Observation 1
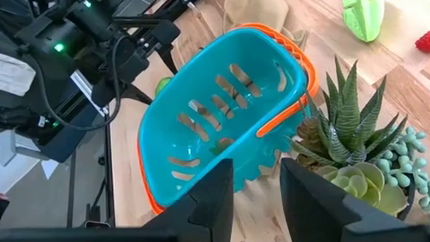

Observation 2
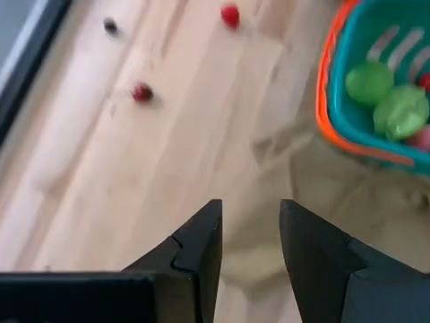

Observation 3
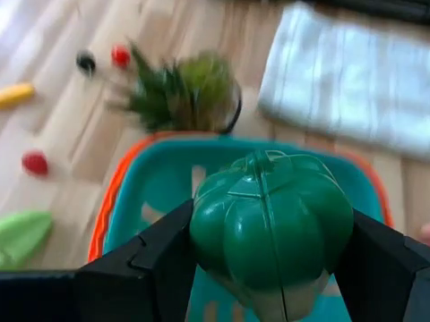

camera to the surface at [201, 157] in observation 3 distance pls 26.1 cm.
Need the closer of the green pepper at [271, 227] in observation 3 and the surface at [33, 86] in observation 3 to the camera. The green pepper at [271, 227] in observation 3.
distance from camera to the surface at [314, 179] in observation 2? 30.5 cm.
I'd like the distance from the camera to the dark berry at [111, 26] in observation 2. 37.2 cm.
